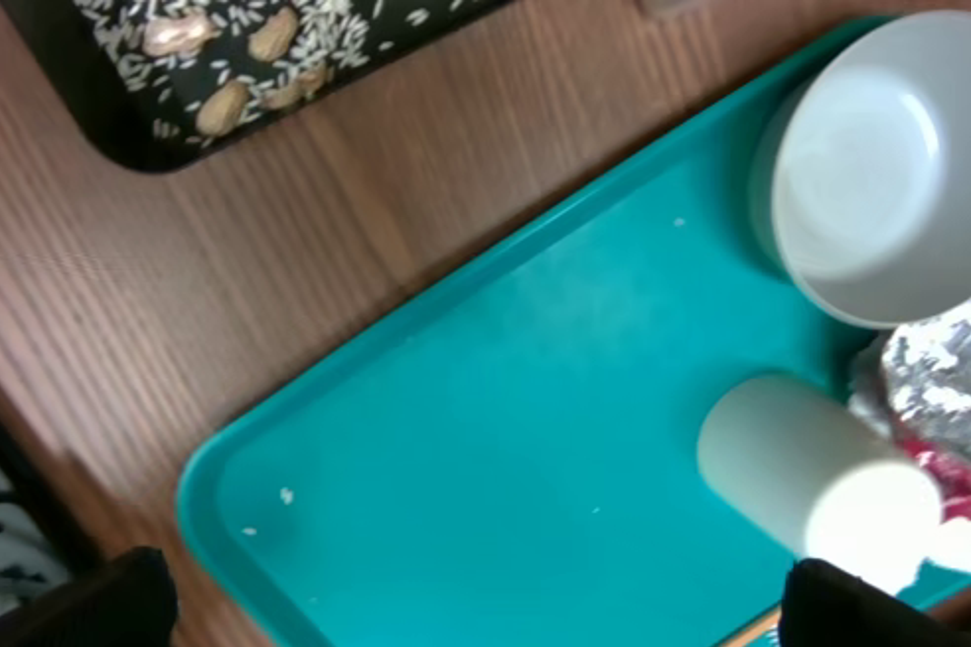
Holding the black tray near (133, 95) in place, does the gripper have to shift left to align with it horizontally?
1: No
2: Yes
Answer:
2: Yes
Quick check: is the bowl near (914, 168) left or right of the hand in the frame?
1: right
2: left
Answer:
1: right
